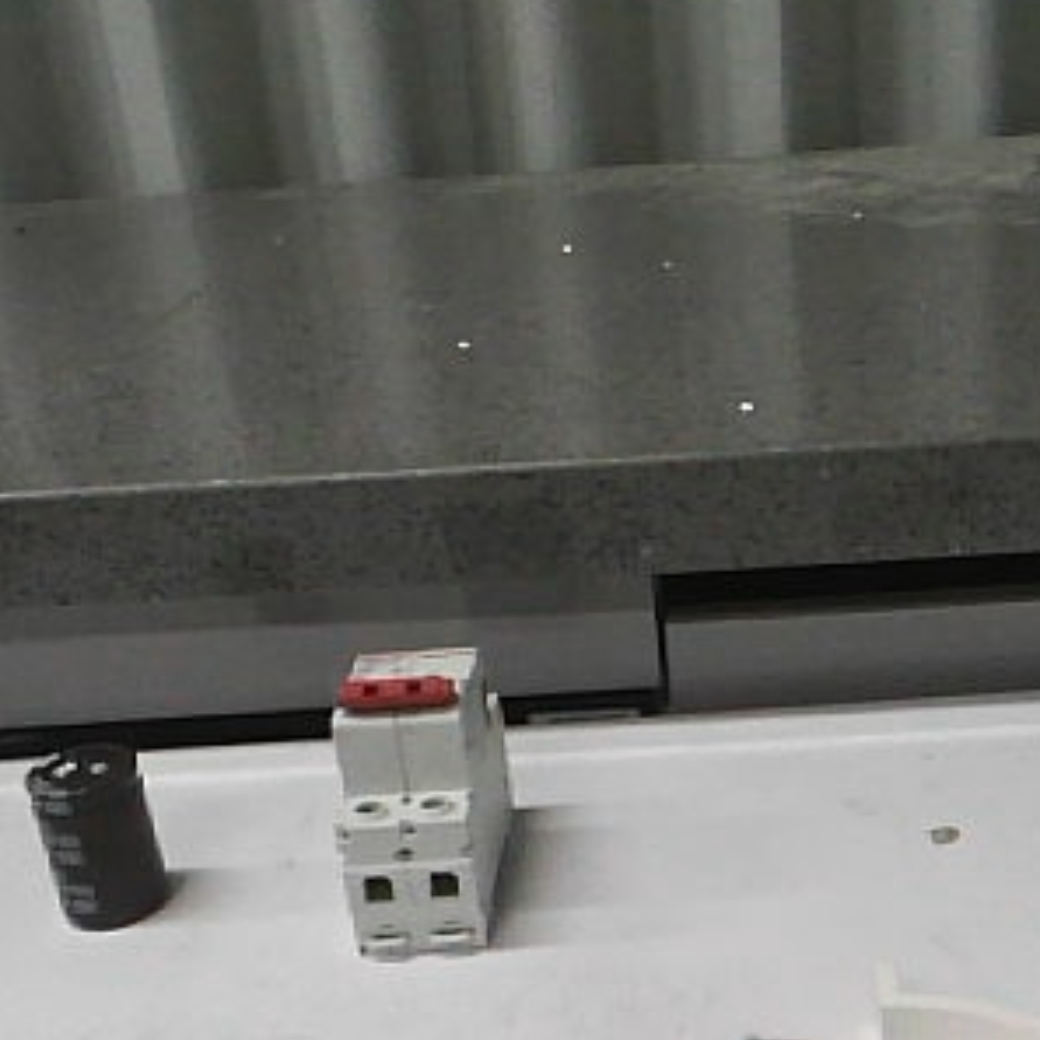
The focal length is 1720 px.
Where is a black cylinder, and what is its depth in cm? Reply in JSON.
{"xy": [89, 803], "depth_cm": 47.8}
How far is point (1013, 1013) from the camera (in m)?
0.397
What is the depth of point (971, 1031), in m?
0.399
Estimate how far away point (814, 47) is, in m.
1.043
